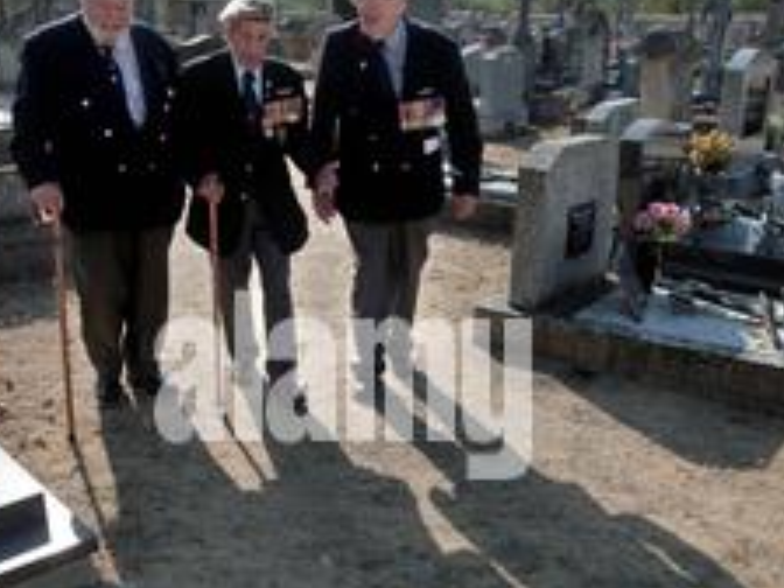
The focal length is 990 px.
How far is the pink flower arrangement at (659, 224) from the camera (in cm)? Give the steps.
Endpoints: (633, 222), (692, 222)
Real size ≈ 39.0 cm
Apparent size = 692 − 633 = 59 px
Depth = focal length × real size / apparent size = 990 × 39.0 / 59 = 654.4 cm
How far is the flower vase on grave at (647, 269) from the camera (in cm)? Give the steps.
Endpoints: (651, 238), (644, 294)
Real size ≈ 37.4 cm
Apparent size = √((651 − 644)² + (294 − 238)²) = 56 px
Depth = focal length × real size / apparent size = 990 × 37.4 / 56 = 661.2 cm
